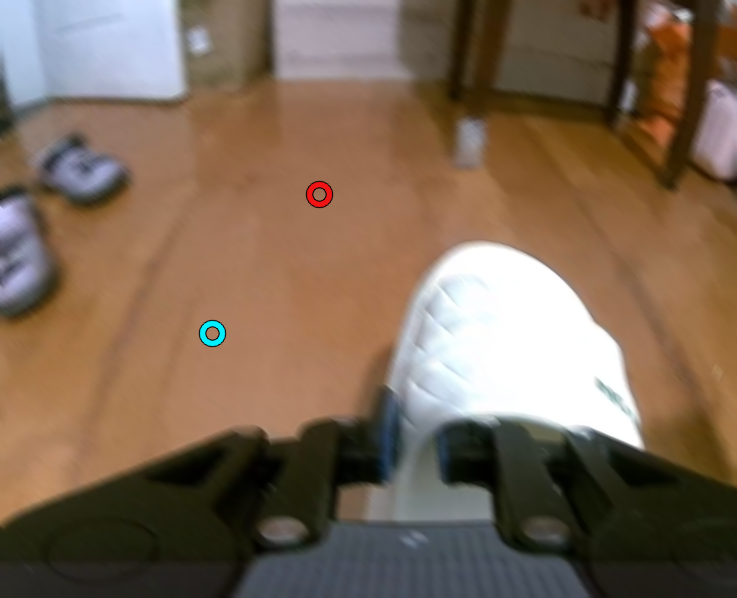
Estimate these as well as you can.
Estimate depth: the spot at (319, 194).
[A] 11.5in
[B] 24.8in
[B]
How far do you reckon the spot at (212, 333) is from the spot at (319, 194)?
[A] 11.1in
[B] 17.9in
[A]
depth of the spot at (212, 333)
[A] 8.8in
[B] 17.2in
[B]
